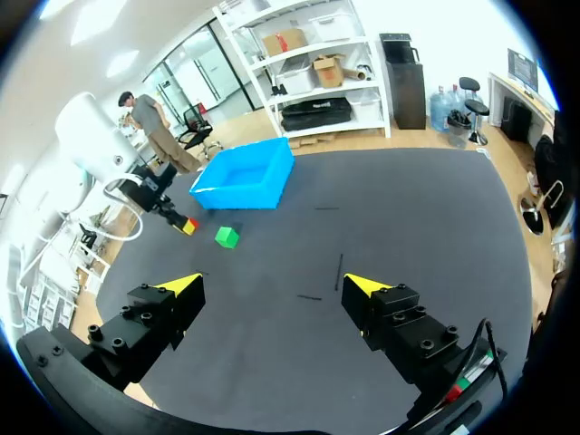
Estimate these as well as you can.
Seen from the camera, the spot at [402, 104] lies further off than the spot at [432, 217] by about 106 cm.
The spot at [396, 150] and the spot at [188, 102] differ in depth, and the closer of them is the spot at [396, 150].
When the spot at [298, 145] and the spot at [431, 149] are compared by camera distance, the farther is the spot at [298, 145].
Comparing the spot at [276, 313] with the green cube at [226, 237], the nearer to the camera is the spot at [276, 313].
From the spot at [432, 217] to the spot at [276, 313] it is 29 cm.
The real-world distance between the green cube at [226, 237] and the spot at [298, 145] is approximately 172 cm.
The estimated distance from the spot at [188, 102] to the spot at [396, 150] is 460 cm.
